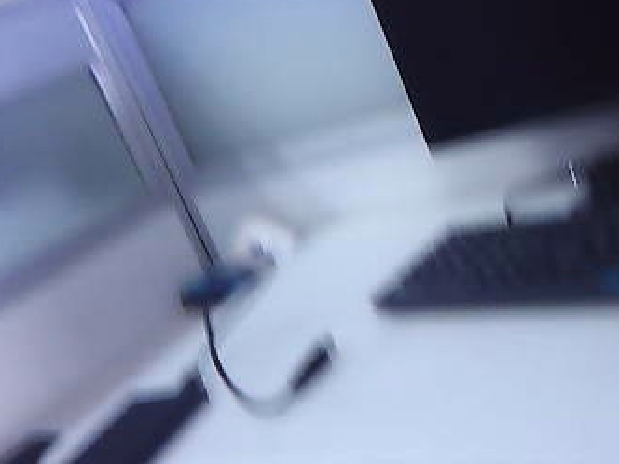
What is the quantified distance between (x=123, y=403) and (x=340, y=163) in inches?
15.90

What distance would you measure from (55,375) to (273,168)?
13.71 inches

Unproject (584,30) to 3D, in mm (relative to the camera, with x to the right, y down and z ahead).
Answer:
(225, -165, 672)

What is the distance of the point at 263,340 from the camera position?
0.771 m

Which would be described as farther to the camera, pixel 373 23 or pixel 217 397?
pixel 373 23

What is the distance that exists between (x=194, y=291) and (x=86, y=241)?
0.156 meters

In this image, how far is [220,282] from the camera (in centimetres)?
112.5

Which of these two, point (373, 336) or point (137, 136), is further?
point (137, 136)

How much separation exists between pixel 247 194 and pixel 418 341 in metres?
0.529

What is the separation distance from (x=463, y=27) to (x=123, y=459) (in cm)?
44.9

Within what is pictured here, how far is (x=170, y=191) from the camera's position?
1.173m

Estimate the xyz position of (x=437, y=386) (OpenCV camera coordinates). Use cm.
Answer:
(8.5, 10.3, 56.2)

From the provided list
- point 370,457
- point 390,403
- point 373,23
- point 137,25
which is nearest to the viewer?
point 370,457

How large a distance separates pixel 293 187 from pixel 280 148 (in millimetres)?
52

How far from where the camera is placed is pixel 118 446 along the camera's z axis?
2.154 ft

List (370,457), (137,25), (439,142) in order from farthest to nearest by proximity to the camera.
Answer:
1. (137,25)
2. (439,142)
3. (370,457)

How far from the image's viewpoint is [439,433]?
0.510 m

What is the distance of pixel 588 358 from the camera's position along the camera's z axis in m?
0.514

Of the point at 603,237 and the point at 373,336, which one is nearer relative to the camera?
the point at 603,237

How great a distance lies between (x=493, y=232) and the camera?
2.354 ft

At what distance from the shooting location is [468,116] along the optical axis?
77.8 cm

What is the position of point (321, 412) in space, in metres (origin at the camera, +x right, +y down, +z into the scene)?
(0.009, 0.126, 0.599)

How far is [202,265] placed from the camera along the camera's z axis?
1.200 metres
